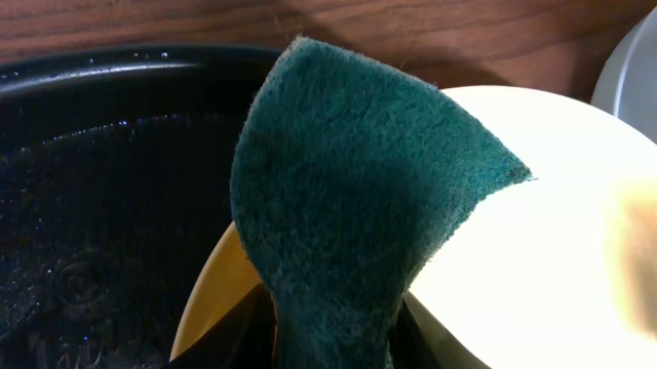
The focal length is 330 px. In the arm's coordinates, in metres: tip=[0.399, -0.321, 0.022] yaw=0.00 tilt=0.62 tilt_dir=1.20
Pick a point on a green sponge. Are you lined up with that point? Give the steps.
Green sponge: pixel (368, 163)
Where the gripper would land if lowered vertically: (327, 302)
Error right in the picture ≈ -0.001 m
Error up in the picture ≈ 0.034 m
Picture right, in the arm's axes = (cos(yaw), sin(yaw)) = (cos(0.00), sin(0.00)) = (1.000, 0.000)
Picture up, in the arm's axes = (-sin(yaw), cos(yaw)) = (0.000, 1.000)
Move = error right × picture right + error up × picture up = -0.001 × (1.000, 0.000) + 0.034 × (0.000, 1.000) = (-0.001, 0.034) m
New position = tip + move = (0.399, -0.321) + (-0.001, 0.034) = (0.398, -0.287) m
Distance to move = √((-0.001)² + 0.034²) = 0.034 m
Lined up (within 0.02 m)? 0.034 ≥ 0.02, so no
